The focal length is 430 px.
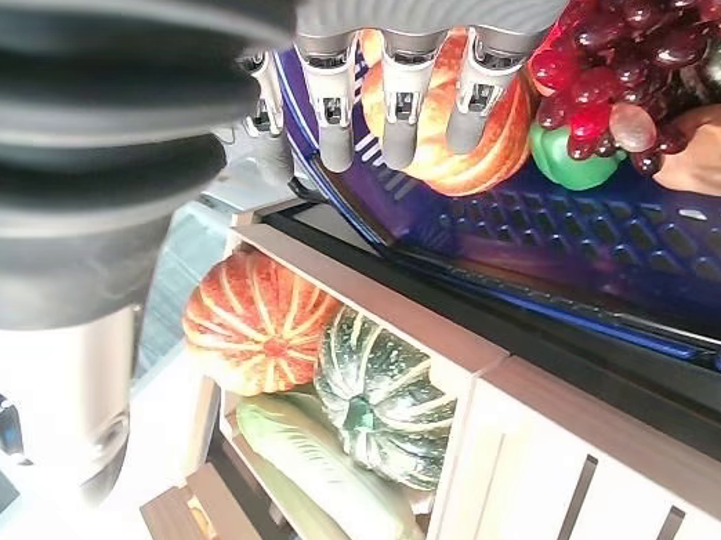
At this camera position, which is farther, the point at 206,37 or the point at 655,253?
the point at 655,253

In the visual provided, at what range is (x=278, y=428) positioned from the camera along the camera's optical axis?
23.37 inches

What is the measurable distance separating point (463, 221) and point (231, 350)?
33.1 cm

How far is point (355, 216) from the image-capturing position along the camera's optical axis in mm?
535

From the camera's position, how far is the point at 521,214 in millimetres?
454

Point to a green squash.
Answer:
[380, 397]

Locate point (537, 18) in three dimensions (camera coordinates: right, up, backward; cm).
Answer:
(3.5, 4.9, -8.5)

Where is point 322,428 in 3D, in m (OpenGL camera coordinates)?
(-0.048, -0.206, -0.568)

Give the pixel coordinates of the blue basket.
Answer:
[607, 232]

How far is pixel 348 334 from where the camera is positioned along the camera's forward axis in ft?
1.553

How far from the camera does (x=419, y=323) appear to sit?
0.422 metres

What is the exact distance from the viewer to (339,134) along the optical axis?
16.4 cm

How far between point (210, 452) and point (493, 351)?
635 millimetres

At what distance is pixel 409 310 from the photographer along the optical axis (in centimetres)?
44.0

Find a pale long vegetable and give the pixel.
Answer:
[316,481]

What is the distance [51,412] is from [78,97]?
0.100 meters

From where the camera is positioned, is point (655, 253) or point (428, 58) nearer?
point (428, 58)

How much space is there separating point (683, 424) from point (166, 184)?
37.3 centimetres

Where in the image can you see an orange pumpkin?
(256,322)

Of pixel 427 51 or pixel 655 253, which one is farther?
pixel 655 253

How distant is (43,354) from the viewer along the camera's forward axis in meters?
0.084
